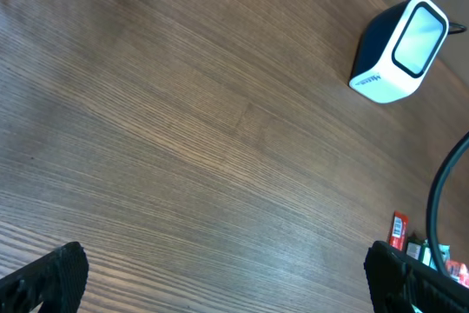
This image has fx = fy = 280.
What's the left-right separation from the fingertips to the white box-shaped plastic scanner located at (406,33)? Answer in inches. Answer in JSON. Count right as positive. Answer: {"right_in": 9.3}
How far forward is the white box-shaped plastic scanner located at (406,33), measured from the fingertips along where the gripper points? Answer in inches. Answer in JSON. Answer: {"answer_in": 13.2}
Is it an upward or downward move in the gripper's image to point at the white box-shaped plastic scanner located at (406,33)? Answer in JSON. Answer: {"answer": "up"}
